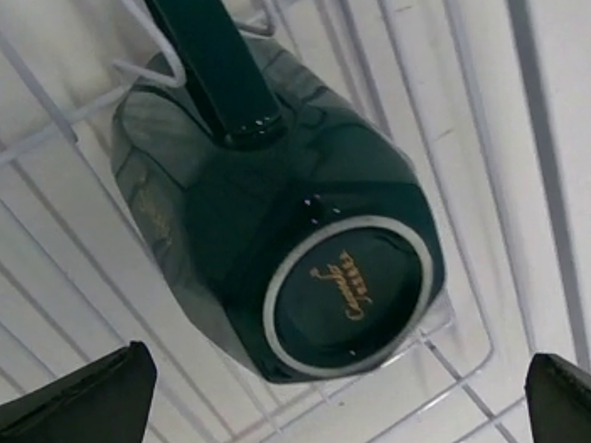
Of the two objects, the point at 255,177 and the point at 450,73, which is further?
the point at 450,73

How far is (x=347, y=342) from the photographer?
0.561 ft

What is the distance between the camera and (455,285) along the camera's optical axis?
1.202 feet

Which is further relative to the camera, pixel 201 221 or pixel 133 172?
pixel 133 172

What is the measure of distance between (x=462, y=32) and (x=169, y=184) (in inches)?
7.02

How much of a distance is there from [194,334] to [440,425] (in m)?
0.190

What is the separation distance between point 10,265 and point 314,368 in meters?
0.159

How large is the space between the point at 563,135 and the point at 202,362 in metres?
0.224

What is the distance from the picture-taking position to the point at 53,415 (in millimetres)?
105

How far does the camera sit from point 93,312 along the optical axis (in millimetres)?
295

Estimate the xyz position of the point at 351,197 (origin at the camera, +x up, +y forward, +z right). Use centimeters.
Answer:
(0.5, 15.6, 1.3)

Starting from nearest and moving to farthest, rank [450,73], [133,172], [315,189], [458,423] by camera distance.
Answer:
[315,189] < [133,172] < [450,73] < [458,423]

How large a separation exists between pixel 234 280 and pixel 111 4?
0.137m

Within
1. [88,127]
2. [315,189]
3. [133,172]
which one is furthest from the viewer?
[88,127]

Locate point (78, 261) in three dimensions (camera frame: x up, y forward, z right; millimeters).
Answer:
(-17, 283, -89)

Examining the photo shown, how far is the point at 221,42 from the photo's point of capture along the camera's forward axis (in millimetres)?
171

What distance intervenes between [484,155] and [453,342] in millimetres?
119

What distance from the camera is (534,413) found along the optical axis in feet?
0.446

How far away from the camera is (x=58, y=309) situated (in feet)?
0.948

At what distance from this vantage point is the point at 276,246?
6.04 inches

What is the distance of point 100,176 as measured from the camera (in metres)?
0.272

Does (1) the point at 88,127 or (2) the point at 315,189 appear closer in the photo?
(2) the point at 315,189

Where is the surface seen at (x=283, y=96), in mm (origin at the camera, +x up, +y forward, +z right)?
(32, 178, -3)
